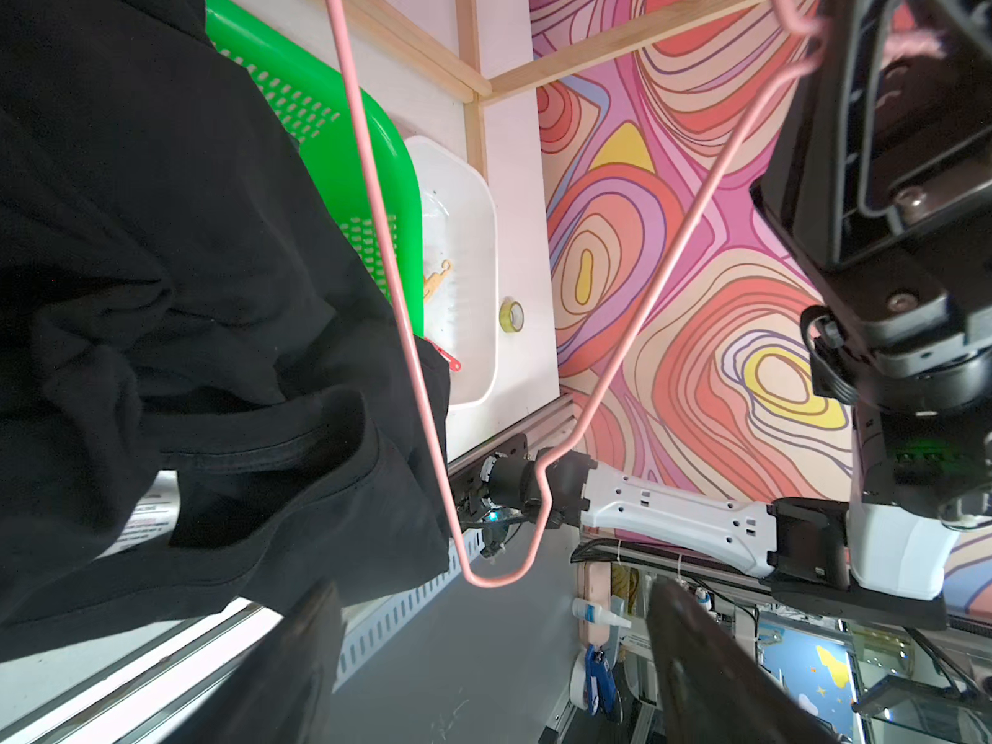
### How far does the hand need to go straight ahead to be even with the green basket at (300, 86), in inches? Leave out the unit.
9.8

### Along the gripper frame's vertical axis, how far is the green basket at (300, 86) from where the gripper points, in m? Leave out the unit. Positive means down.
-0.117

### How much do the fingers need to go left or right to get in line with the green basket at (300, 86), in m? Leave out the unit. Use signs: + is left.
0.121

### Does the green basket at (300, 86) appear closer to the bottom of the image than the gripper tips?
no

